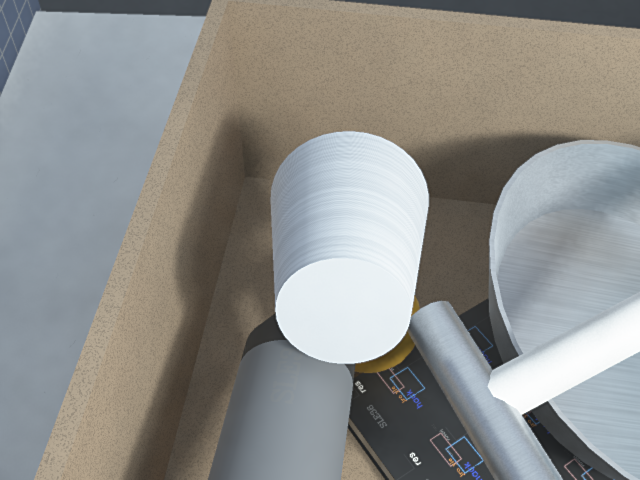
Estimate how far from the lens the surface at (274, 246) is. Use centimeters.
40.0 cm

Looking at this photo, would you say the surface at (471, 319) is nearer to the camera than the bottle @ (284, 413)?
no

How far is it from the bottle @ (284, 413) over to the cup @ (346, 245)? Use centimeters.
8.4 cm

How far from the camera would you say the cup @ (346, 245) is? Use centimeters.
35.7 cm

Give me the depth of the surface at (114, 250). Use centimeters.
59.4 cm

Depth of the surface at (3, 405) from the viewer? Use centimeters.
51.5 cm

Tell me if the surface at (541, 415) is beyond 100 cm from the camera.
no

Checking: how far is the surface at (475, 456) from the surface at (541, 415)? Use centimeters.
6.8 cm

